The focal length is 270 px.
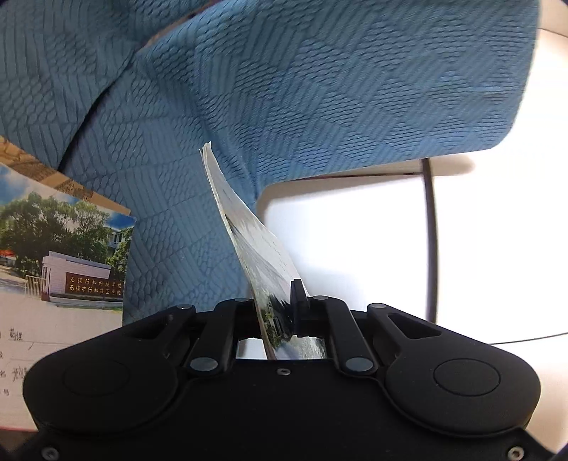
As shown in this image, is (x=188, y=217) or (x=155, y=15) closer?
(x=155, y=15)

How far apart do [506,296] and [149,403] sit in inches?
21.99

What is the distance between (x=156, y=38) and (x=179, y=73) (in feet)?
0.201

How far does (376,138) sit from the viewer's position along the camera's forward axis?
391 millimetres

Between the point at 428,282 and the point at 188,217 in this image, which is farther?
the point at 428,282

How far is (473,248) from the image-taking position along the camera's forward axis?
1.386ft

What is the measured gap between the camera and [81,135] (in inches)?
8.14

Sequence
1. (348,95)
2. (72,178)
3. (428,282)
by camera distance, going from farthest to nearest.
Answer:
(428,282)
(348,95)
(72,178)

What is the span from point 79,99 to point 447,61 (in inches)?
16.77

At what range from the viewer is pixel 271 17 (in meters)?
0.215

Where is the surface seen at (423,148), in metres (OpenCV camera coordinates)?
(0.236, -0.128, 0.392)

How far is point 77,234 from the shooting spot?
0.172 m

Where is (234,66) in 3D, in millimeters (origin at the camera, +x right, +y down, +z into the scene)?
(-59, -189, 275)

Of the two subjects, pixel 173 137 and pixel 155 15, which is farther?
pixel 173 137

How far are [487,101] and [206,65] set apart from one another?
1.301 ft

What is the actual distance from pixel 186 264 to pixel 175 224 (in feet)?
0.191

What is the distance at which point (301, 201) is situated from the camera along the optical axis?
0.599m

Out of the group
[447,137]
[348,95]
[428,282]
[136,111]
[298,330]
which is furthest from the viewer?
[428,282]

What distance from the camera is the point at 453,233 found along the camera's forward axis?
450 millimetres

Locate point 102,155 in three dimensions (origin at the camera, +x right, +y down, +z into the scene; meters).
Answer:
(-0.194, -0.073, 0.230)

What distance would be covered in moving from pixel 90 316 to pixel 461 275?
55.7 centimetres

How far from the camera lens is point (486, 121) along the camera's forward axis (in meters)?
0.314

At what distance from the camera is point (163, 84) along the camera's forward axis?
0.287 m
